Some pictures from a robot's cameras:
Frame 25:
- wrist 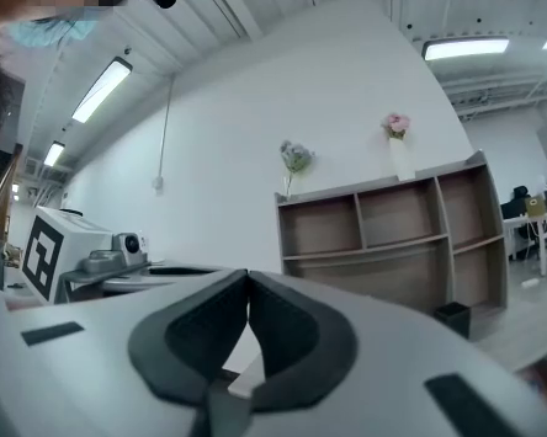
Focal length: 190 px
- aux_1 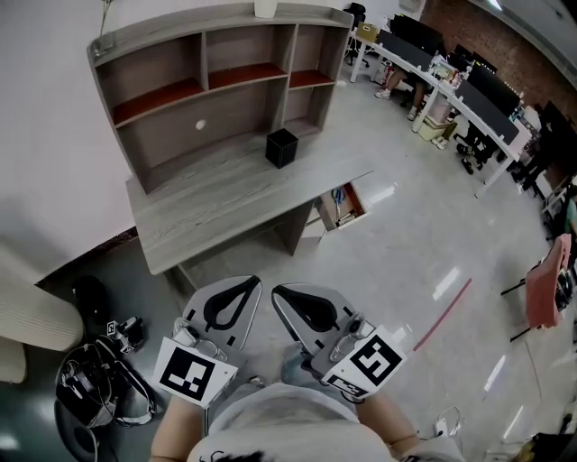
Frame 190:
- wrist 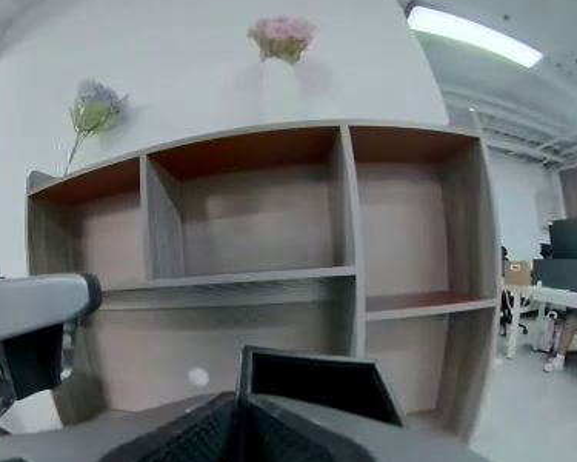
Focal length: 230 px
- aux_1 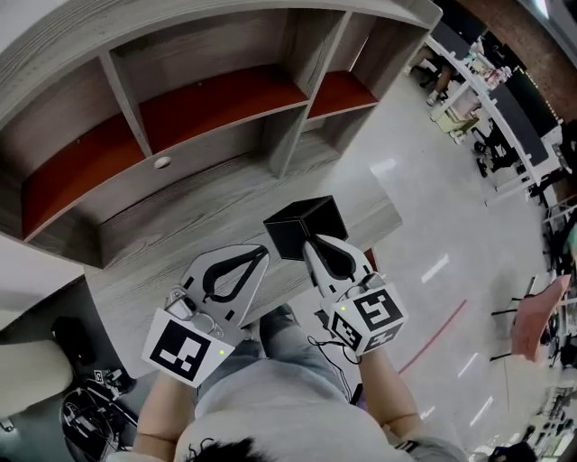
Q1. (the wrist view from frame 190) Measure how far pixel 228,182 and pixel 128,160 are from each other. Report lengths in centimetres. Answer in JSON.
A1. {"value_cm": 19.1}

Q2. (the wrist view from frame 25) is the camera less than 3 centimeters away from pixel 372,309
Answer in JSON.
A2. {"value": false}

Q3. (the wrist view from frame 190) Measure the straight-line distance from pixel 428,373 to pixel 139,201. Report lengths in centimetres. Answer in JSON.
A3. {"value_cm": 72.5}

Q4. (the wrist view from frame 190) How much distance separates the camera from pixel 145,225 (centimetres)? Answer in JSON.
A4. {"value_cm": 31.7}

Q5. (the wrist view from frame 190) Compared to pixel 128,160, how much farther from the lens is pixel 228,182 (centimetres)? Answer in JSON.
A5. {"value_cm": 12.6}

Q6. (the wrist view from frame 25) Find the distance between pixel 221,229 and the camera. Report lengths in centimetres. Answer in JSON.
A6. {"value_cm": 104.6}

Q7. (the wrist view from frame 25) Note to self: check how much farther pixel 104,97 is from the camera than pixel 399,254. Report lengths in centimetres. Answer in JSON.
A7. {"value_cm": 41.5}

